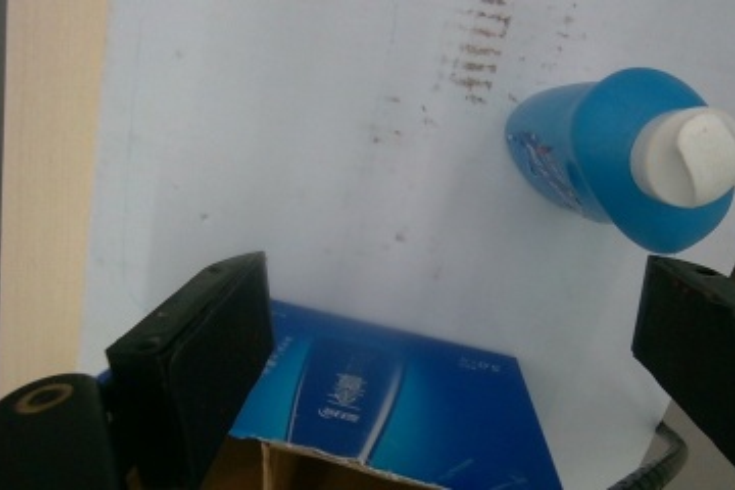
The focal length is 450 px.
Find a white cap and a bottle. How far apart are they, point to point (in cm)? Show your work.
White cap: at (689, 145), depth ≈ 13.7 cm
Bottle: at (629, 154), depth ≈ 16.0 cm
Offset in the image plane ≈ 0.7 cm
Depth offset = 16.0 - 13.7 = 2.3 cm
Total distance = sqrt(offset in the image plane^2 + depth offset^2) = sqrt(0.7^2 + 2.3^2) = 2.4 cm
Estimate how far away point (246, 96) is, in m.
0.32
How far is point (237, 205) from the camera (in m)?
0.34
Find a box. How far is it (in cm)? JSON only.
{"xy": [384, 409], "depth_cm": 25.6}
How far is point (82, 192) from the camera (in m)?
0.34
